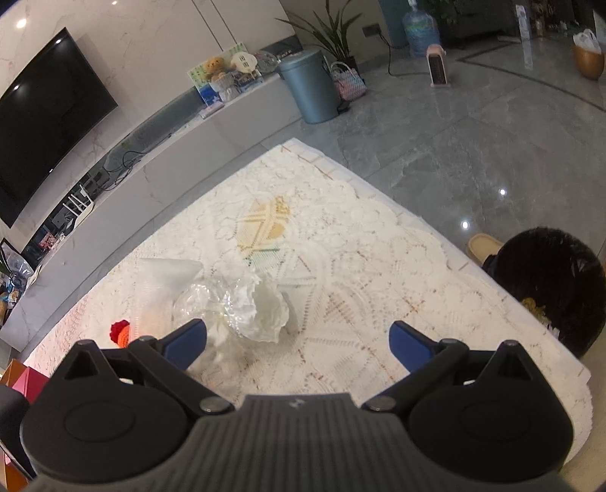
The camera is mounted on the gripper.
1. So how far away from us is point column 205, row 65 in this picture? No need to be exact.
137 cm
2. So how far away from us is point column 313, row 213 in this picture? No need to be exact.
34 cm
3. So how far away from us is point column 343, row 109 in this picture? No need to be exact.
145 cm
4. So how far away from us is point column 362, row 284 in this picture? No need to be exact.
25 cm
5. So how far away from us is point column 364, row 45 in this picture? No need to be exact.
167 cm
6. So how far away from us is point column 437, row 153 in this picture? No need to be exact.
94 cm
